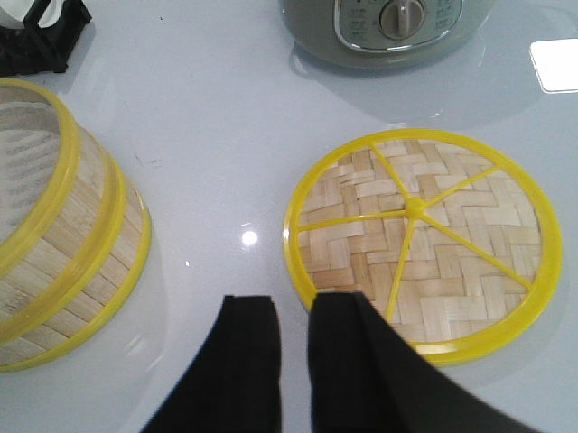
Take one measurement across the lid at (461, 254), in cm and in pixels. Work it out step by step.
True size ≈ 22.0 cm
Endpoints: (300, 182), (552, 295)
Size in the image = √((552 − 300)² + (295 − 182)²) = 276 px
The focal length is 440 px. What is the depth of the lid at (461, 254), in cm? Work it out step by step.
Depth = focal length × true size ÷ size in the image = 440 × 22.0 ÷ 276 = 35.1 cm
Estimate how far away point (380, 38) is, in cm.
43.8
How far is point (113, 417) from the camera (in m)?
0.345
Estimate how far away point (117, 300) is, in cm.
38.7
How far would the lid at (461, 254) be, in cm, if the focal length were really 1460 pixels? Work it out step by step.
Depth = focal length × true size ÷ size in the image = 1460 × 22.0 ÷ 276 = 116.4 cm
